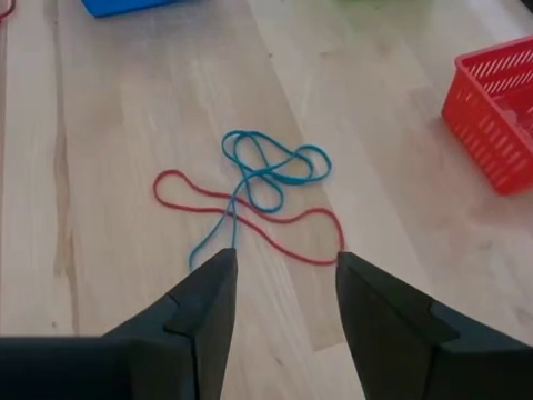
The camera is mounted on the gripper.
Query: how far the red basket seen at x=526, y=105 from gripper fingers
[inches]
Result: ~13.3 inches
